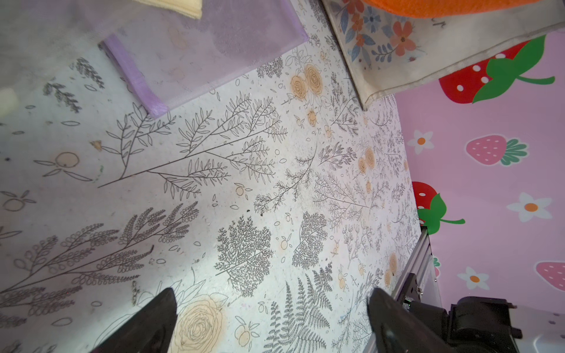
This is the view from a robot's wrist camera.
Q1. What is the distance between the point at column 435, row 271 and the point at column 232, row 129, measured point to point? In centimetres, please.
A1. 71.7 cm

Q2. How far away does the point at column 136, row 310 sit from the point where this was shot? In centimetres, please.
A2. 11.8 cm

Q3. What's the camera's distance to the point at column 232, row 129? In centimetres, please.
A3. 17.5 cm

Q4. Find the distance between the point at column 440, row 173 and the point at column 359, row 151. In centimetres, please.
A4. 34.4 cm

